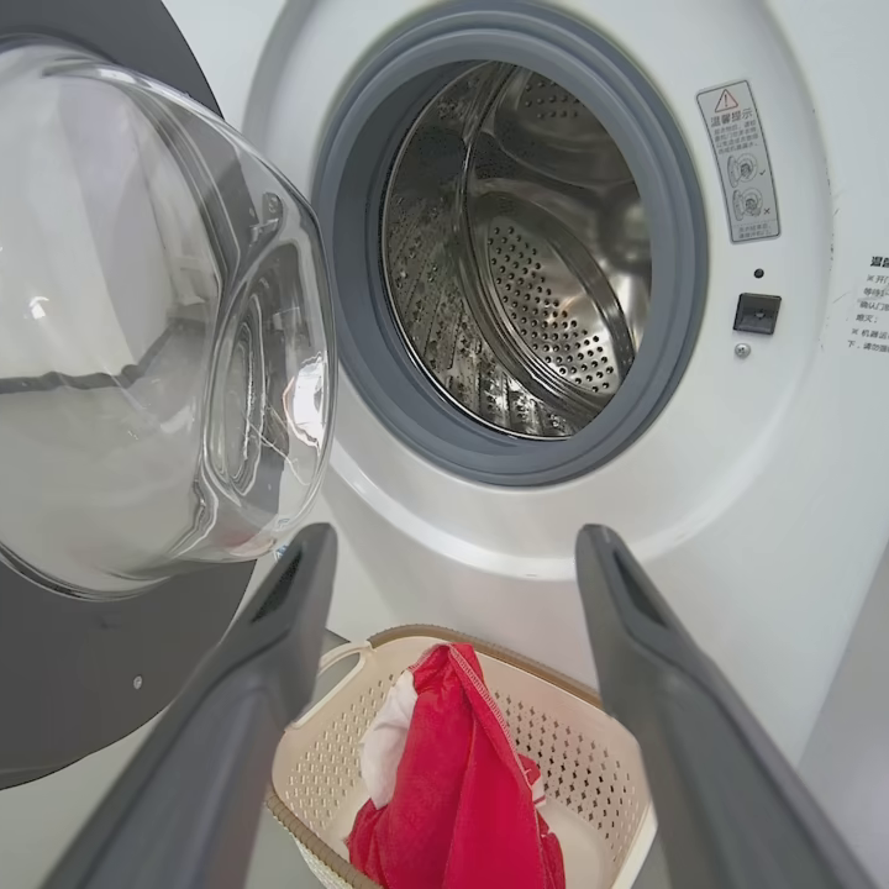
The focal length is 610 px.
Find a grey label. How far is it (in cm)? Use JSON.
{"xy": [730, 115], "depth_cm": 31.1}
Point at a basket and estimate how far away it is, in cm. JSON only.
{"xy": [577, 742], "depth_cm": 51.2}
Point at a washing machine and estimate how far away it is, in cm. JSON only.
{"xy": [593, 230], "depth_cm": 70.6}
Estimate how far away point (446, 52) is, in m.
0.385
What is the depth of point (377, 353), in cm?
56.8
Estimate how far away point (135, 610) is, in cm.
34.4
